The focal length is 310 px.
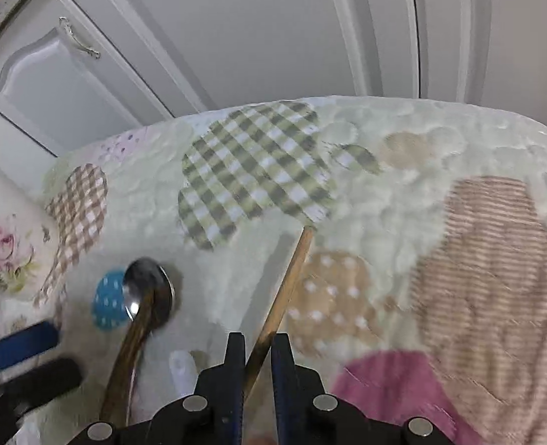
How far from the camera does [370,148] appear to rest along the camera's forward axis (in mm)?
164

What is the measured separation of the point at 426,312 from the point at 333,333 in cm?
4.2

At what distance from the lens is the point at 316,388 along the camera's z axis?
0.274 ft

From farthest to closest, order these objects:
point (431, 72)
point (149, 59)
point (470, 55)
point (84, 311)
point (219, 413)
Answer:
1. point (149, 59)
2. point (431, 72)
3. point (470, 55)
4. point (84, 311)
5. point (219, 413)

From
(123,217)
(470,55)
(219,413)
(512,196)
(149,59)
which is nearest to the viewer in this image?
(219,413)

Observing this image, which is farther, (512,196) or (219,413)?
(512,196)

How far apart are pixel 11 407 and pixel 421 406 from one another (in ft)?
0.565

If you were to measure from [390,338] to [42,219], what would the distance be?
11.08 inches

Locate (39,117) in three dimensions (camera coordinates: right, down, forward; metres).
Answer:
(-0.548, -0.277, 0.555)

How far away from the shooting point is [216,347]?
0.459 feet

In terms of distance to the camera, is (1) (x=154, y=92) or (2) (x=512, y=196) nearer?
(2) (x=512, y=196)

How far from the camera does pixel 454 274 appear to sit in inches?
4.73

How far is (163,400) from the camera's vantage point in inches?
5.23

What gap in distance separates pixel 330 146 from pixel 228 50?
33.1cm

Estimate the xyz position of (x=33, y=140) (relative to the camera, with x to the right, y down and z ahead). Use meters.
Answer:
(-0.641, -0.253, 0.632)

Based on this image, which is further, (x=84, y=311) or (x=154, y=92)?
(x=154, y=92)

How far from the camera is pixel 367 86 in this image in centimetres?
42.6

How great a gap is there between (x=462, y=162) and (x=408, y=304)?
84 millimetres

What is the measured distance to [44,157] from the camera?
2.218ft

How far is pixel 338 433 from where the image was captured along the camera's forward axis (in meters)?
0.060

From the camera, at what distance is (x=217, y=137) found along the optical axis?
20.9cm

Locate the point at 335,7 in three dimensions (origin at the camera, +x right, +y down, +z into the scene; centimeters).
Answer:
(8.2, -27.5, 31.6)

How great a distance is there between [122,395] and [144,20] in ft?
1.530
